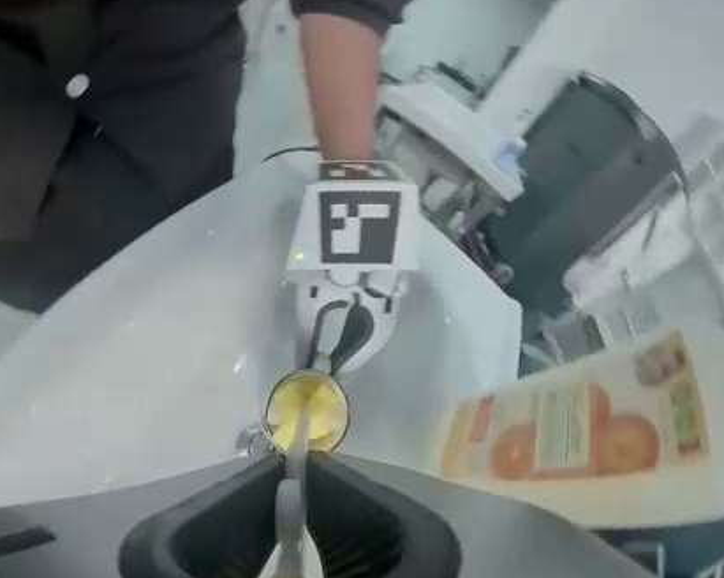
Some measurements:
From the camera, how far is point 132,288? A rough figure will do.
7 inches
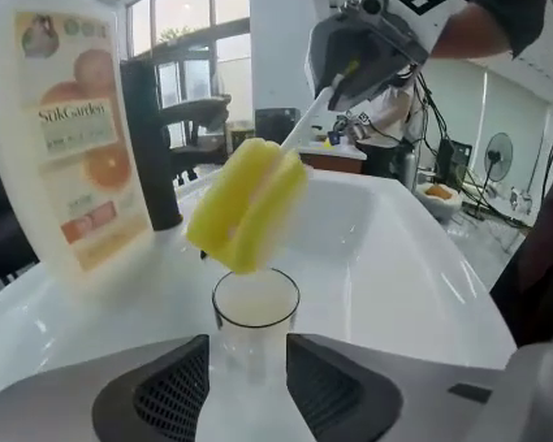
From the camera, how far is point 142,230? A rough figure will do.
6 inches
